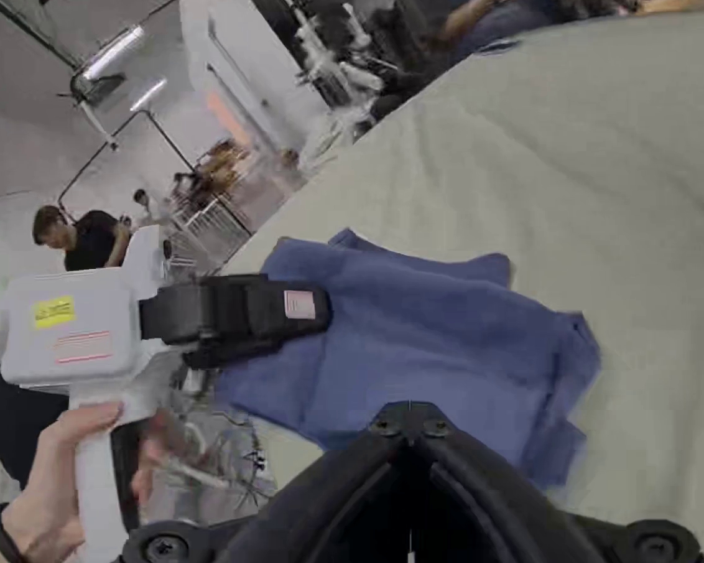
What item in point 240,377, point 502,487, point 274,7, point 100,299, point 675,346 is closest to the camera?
point 502,487

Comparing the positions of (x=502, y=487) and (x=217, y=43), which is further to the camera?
(x=217, y=43)

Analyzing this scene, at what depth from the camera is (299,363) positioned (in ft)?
0.85

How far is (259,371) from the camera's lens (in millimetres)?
262

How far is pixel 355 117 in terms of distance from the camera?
304.1 cm

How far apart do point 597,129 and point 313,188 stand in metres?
0.59

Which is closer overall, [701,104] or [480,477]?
[480,477]

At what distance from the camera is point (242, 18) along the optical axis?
10.466 feet

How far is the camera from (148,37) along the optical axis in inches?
177.15

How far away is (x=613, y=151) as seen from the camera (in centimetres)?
26.9

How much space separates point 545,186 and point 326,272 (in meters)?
0.23

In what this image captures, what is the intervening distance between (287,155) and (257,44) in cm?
214.5

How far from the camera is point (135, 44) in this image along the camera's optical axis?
4.45m

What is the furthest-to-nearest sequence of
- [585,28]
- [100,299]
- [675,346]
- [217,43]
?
[217,43]
[585,28]
[100,299]
[675,346]

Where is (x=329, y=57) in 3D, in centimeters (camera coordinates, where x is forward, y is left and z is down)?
(258.9, 25.0, -186.4)

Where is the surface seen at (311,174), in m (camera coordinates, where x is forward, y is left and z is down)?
(3.341, 0.414, -1.030)

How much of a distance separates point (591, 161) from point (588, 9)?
3.929 feet

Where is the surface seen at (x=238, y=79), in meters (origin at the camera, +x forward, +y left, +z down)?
(4.456, 1.747, -2.848)

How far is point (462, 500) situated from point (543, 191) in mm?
314

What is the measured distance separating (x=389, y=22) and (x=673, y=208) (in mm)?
4816

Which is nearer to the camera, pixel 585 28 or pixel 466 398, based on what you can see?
pixel 466 398

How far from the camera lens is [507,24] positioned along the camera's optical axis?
86.8cm

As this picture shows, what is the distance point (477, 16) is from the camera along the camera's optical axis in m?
0.95
